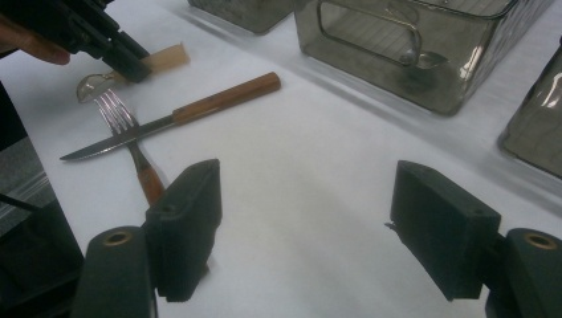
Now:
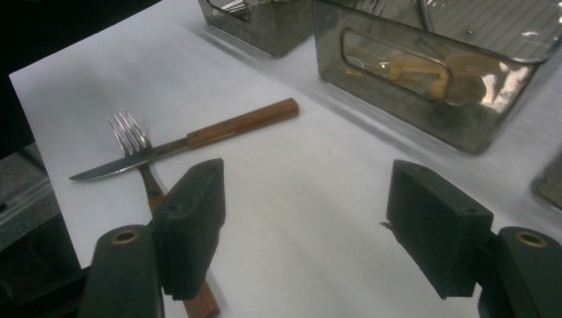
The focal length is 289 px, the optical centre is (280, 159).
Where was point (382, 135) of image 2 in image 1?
[361, 103]
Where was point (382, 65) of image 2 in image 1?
[358, 34]
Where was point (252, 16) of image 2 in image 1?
out of view
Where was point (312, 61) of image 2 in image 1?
[293, 37]
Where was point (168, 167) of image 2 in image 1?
[156, 143]
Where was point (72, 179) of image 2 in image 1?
[62, 159]
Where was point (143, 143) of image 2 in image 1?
[130, 122]
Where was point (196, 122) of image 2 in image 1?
[182, 100]
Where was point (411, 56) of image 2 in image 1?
[384, 22]
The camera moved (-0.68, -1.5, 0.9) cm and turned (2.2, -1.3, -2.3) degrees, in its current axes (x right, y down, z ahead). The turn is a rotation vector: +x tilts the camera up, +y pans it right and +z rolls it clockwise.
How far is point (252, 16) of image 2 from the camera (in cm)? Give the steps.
Same point in image 1: out of view, so can't triangulate
Depth by eye ≈ 28.2 cm
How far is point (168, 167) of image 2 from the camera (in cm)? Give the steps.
Same point in image 1: (156, 143)
Lens distortion: small
With the camera's turn undone = (156, 143) rotated by (-2.2, 1.3, 2.3) degrees = (164, 149)
Disparity in y = 149 - 167 = -18 px
Pixels from centre = 149 - 159 = -10 px
Depth = (focal length × move down - pixels from centre × move ahead) / disparity = (289 × (-1.5) - (-10) × 0.9) / (-18) = (-433.5 - (-9)) / (-18) = -424.5 / (-18) = 23.6 cm
